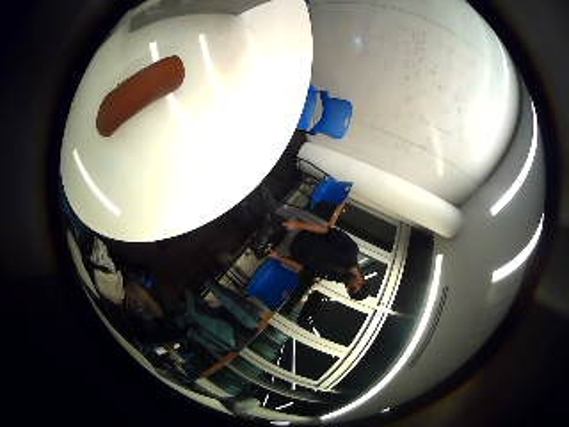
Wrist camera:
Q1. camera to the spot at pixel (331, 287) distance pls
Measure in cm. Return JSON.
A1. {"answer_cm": 182.4}

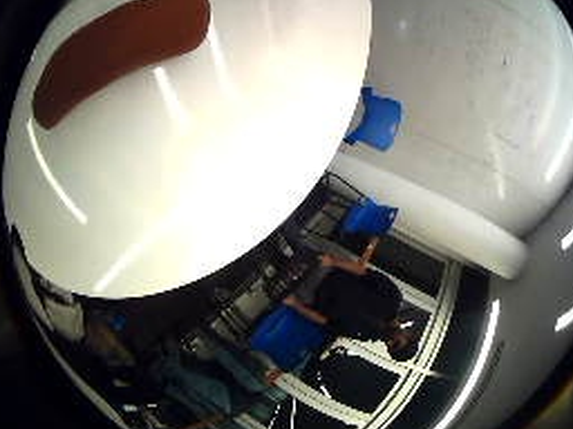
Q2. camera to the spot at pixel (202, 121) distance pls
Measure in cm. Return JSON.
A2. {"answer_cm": 21.5}

